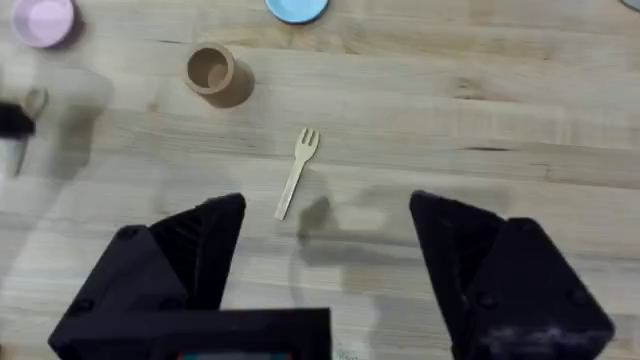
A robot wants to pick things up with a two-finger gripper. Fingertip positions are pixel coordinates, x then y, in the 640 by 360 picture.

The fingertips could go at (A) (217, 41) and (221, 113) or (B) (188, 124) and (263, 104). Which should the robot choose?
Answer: A

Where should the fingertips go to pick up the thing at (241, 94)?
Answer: [[192, 102], [243, 54]]

